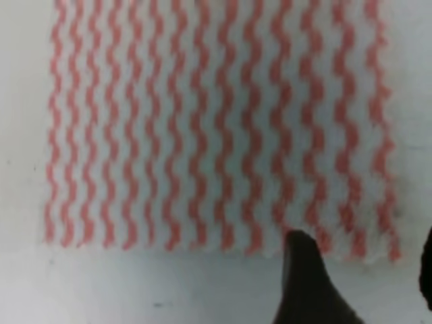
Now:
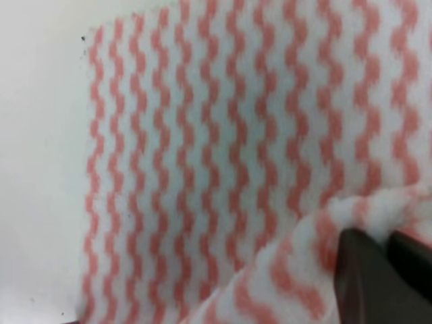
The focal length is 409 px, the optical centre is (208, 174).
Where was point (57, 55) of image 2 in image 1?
out of view
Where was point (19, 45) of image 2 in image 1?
out of view
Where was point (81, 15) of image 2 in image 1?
out of view
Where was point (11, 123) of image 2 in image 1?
out of view
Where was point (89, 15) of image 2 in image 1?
out of view
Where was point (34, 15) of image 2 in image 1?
out of view
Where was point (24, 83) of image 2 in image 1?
out of view
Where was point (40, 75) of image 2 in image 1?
out of view
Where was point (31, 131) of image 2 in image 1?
out of view
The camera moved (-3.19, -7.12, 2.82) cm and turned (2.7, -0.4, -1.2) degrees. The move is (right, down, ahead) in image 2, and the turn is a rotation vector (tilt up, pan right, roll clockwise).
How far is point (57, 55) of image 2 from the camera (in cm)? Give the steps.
Same point in image 1: out of view, so can't triangulate
Depth ≈ 25.2 cm
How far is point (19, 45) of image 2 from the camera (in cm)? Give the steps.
Same point in image 1: out of view, so can't triangulate
Depth ≈ 26.7 cm
